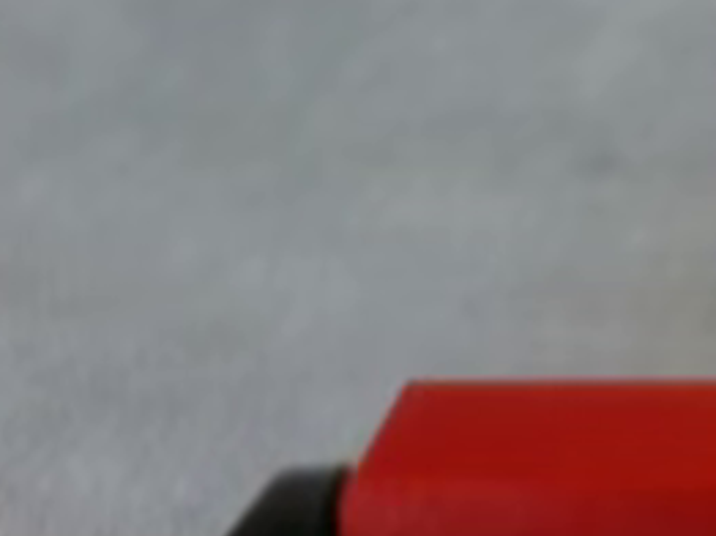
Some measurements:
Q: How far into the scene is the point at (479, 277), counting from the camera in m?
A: 0.444
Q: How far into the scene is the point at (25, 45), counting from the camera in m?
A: 0.480
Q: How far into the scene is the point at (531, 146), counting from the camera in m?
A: 0.452
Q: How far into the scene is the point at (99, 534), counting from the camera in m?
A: 0.439
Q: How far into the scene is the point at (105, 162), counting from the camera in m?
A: 0.467
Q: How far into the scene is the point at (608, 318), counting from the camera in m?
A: 0.436
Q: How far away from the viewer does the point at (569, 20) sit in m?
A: 0.460
